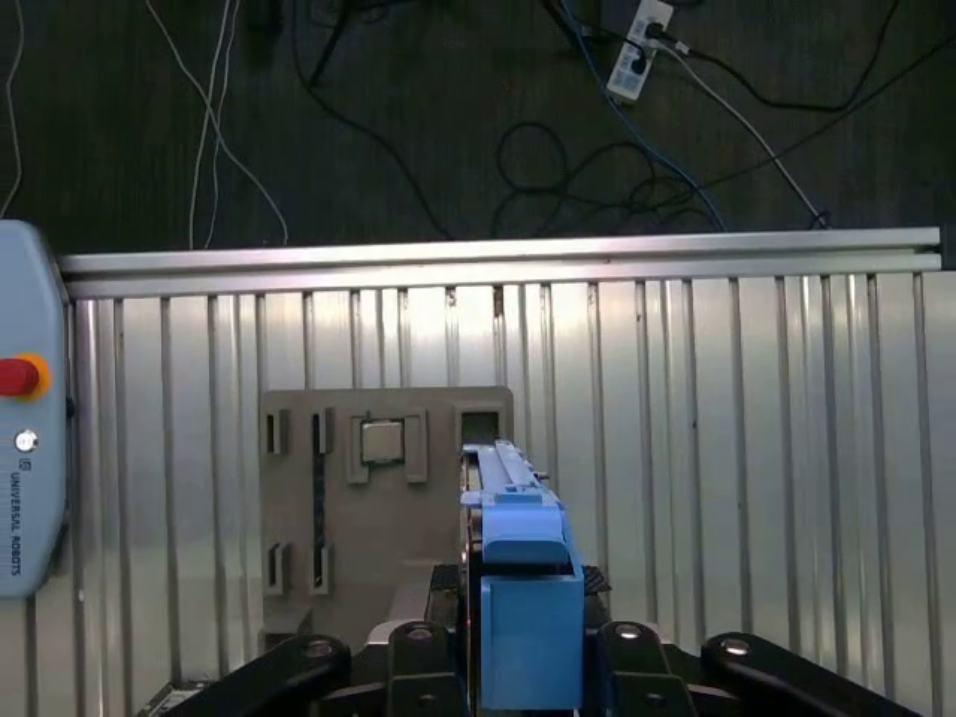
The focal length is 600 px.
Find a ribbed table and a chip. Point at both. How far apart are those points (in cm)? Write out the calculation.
Ribbed table: at (747, 478), depth ~ 49.8 cm
Chip: at (383, 442), depth ~ 47.7 cm
Offset in the image plane ~ 30.6 cm
Depth offset = 49.8 - 47.7 = 2.1 cm
Straight-line distance = sqrt(offset in the image plane**2 + depth offset**2) = sqrt(30.6**2 + 2.1**2) = 30.7 cm
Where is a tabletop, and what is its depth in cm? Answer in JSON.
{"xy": [747, 447], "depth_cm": 49.9}
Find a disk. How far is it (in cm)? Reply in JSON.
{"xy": [510, 502], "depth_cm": 13.5}
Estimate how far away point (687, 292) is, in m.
0.504
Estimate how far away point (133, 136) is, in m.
1.345
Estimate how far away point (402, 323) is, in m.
0.500
